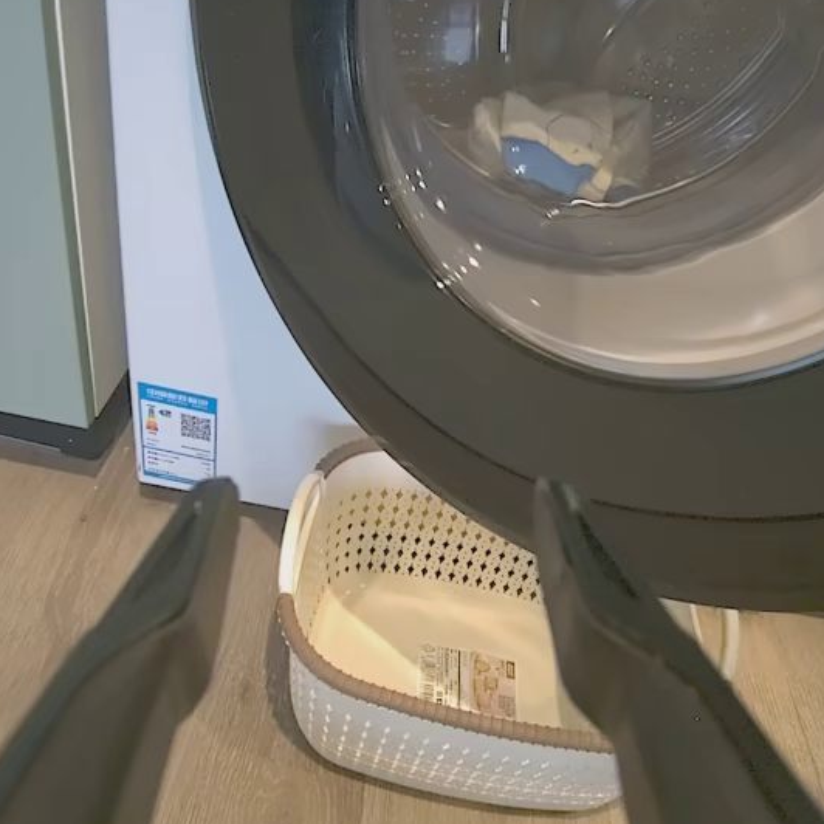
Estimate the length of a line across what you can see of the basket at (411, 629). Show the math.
True span ≈ 25.5 cm
Edges: (339, 450), (480, 801)
Span in pixels = sqrt((480 - 339)^2 + (801 - 450)^2) = 378 px
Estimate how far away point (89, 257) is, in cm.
54.0
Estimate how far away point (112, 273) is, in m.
0.566
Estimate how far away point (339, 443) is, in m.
0.612
